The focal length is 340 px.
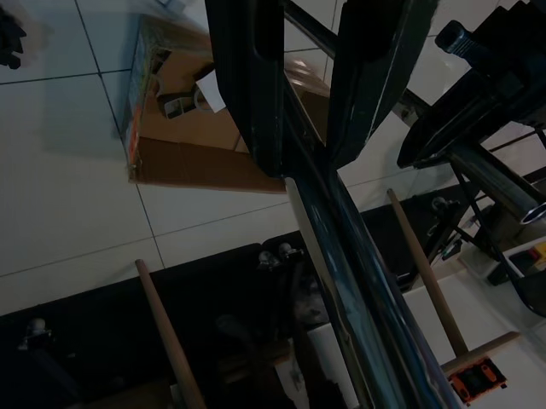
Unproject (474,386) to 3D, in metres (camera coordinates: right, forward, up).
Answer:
(0.566, 0.930, -0.498)

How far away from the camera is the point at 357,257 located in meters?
0.09

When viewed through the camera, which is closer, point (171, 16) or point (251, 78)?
point (251, 78)

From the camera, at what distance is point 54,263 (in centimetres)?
90.1

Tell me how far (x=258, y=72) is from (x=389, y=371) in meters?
0.07

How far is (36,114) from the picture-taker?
646mm

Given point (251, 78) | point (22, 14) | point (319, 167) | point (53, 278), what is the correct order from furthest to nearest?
point (53, 278)
point (22, 14)
point (319, 167)
point (251, 78)

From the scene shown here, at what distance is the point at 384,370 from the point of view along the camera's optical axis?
0.07 metres

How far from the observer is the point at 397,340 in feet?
0.25

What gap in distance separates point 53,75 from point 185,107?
0.24 m

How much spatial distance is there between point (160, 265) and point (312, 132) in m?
1.06

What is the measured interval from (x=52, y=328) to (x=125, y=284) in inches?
10.67

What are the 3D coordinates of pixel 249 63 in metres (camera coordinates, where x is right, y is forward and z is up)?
(-0.004, 0.065, 0.028)

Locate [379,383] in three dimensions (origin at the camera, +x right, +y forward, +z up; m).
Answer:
(0.023, 0.073, -0.038)

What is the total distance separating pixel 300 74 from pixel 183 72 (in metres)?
0.24

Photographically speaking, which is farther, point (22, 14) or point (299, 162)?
point (22, 14)

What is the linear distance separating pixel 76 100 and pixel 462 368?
3.786 ft

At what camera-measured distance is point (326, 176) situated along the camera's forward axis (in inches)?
3.71

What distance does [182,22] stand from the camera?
633mm

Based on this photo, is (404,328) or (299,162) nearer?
(404,328)

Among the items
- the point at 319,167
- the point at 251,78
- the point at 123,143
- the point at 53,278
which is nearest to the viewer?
the point at 251,78

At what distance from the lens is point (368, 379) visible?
0.245ft

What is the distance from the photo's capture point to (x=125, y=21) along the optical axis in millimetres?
601
